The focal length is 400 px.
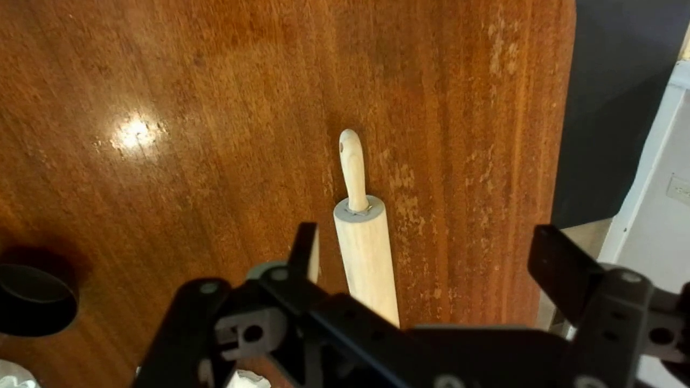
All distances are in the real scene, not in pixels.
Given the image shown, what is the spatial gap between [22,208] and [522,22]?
52.1cm

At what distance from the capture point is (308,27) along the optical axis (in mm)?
359

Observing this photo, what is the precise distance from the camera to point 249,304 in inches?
4.37

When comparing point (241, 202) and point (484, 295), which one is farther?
point (484, 295)

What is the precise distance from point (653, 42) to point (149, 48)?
66.33 inches

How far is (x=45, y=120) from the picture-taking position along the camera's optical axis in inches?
13.16

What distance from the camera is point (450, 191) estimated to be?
49.5 centimetres

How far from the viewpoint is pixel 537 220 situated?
56.7cm

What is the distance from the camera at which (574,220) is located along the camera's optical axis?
5.691 ft

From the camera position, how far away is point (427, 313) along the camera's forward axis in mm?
596

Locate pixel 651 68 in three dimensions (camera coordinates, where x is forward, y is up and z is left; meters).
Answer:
(1.449, 0.465, -1.111)

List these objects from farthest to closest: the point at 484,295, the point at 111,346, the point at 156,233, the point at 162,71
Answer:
the point at 484,295, the point at 111,346, the point at 156,233, the point at 162,71

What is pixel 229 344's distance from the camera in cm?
11.1

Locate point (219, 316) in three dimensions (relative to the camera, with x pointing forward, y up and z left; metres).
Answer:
(0.098, -0.030, 0.032)

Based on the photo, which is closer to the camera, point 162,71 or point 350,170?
point 162,71

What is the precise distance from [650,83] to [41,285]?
187.3 cm

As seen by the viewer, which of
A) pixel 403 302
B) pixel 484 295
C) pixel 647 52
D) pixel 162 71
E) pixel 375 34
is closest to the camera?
pixel 162 71

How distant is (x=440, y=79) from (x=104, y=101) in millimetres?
320

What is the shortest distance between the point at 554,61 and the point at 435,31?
159 millimetres

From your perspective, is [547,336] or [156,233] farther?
[156,233]

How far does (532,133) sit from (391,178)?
19.0 cm

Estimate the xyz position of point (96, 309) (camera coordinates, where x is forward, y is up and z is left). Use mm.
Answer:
(433, -125, 274)

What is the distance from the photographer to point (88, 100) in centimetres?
33.7
